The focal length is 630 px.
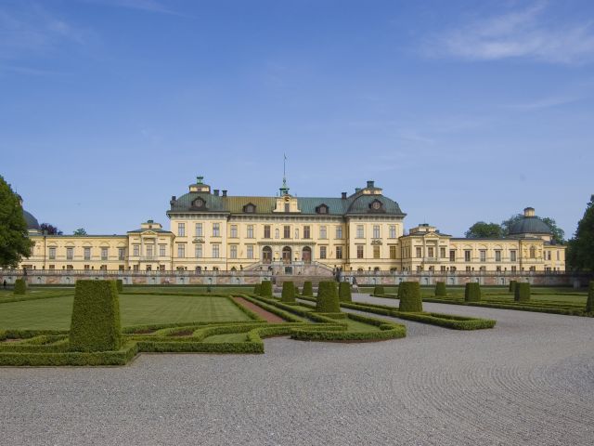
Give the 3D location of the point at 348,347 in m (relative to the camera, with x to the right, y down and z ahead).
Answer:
(1.17, 2.84, 14.41)

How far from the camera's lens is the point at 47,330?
15305 millimetres

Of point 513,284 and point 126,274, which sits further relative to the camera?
point 126,274

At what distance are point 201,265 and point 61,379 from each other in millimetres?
60447

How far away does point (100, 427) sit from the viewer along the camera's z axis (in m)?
7.21

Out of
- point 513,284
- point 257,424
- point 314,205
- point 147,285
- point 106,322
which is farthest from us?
point 314,205

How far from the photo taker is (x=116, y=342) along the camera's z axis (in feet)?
38.4

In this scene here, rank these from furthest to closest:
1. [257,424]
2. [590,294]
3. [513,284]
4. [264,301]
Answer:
[513,284] > [264,301] > [590,294] > [257,424]

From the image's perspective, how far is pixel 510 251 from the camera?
74062mm

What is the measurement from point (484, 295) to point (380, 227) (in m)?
33.6

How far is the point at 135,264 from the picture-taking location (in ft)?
223

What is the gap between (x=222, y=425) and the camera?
7.38 meters

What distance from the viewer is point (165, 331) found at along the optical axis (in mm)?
15641

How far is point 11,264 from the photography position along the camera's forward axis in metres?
46.0

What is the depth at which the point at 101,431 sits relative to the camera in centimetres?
707

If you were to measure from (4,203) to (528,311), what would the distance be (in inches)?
1396

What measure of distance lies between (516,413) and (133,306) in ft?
74.0

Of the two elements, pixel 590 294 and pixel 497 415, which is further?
pixel 590 294

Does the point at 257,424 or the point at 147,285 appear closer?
the point at 257,424

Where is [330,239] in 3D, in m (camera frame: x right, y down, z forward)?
(3.91, 1.87, 73.19)

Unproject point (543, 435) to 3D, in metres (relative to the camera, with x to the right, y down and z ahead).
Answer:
(2.74, 2.36, 7.05)

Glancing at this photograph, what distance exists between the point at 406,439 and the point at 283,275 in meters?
57.3

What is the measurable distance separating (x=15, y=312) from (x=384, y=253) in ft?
174
